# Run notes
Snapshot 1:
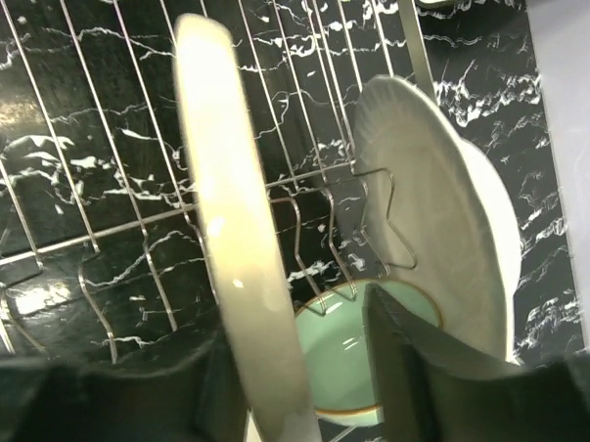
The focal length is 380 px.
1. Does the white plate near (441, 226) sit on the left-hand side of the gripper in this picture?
No
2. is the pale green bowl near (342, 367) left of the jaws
No
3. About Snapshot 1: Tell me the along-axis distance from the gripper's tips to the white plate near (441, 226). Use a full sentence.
The along-axis distance from the fingertips to the white plate near (441, 226) works out to 2.5 in.
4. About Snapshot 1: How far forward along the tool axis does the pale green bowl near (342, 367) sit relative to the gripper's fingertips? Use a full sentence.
The approach depth from the fingertips to the pale green bowl near (342, 367) is about 0.6 in.
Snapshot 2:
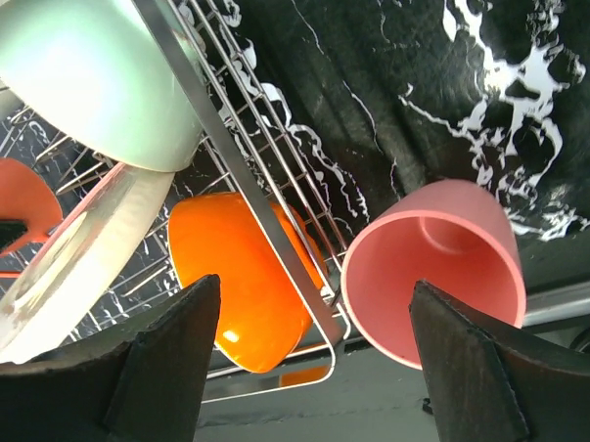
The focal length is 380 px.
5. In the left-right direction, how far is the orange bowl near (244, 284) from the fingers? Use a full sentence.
The lateral move that lines the hand up with the orange bowl near (244, 284) is 1.4 in to the left.
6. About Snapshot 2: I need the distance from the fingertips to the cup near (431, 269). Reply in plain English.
Straight-line range from the fingertips to the cup near (431, 269): 4.8 in.
